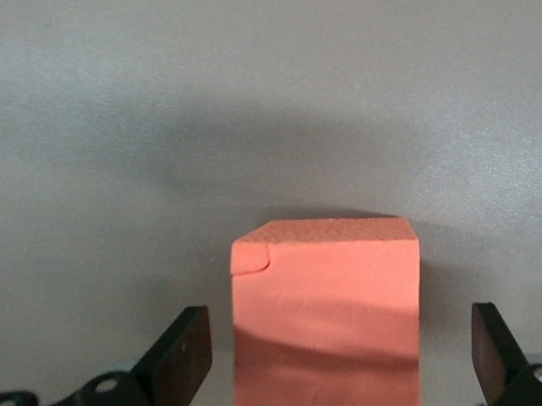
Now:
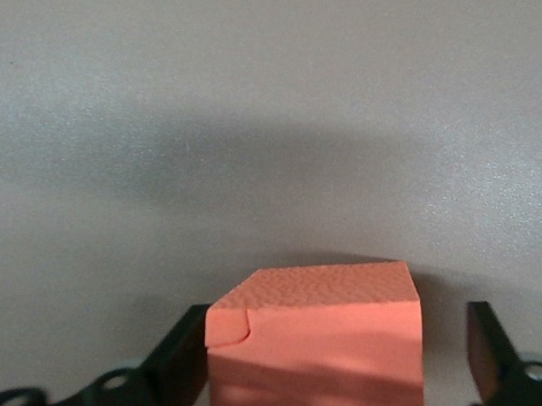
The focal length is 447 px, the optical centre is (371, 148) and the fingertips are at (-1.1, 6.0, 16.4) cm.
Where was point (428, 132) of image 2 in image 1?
[430, 101]
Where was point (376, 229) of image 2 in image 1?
[379, 195]
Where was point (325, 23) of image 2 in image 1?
out of view
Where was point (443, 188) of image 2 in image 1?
[442, 152]
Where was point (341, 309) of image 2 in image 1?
[350, 245]
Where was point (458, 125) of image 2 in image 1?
[457, 96]
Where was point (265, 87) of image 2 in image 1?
[275, 71]
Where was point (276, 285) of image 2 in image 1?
[290, 230]
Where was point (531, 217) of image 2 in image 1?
[520, 181]
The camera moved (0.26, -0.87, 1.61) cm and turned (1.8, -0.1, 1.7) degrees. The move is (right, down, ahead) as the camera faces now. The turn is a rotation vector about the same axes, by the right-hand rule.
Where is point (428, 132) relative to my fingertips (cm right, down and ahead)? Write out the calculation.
Match in image 1: (430, 101)
Lens distortion: small
Without the rotation = (430, 101) rotated by (-1.8, 0.1, -1.7) degrees = (429, 113)
Disparity in y = 113 - 132 = -19 px
Pixels from centre = 113 - 148 = -35 px
Depth = (focal length * move down - pixels from centre * move ahead) / disparity = (447 * (-0.87) - (-35) * 1.61) / (-19) = (-388.89 - (-56.35)) / (-19) = -332.54 / (-19) = 17.5 cm
Right of the camera = (x - centre x) * depth / focal length = (428 - 371) * 17.5 / 447 = 2.2 cm
Down from the camera = (y - centre y) * depth / focal length = (132 - 148) * 17.5 / 447 = -0.6 cm
From the fingertips = (right, down, depth) - fingertips = (2.2, -0.6, 17.5) - (-1.1, 6.0, 16.4) = (3.3, -6.6, 1.1) cm
Between the fingers? no
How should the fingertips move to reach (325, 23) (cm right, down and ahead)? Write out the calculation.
Match in image 1: out of view, so can't triangulate
Estimated depth ≈ 18.4 cm
Right of the camera = (x - centre x) * depth / focal length = (325 - 371) * 18.4 / 447 = -1.9 cm
Down from the camera = (y - centre y) * depth / focal length = (23 - 148) * 18.4 / 447 = -5.1 cm
From the fingertips = (right, down, depth) - fingertips = (-1.9, -5.1, 18.4) - (-1.1, 6.0, 16.4) = (-0.8, -11.1, 2.0) cm
Between the fingers? no
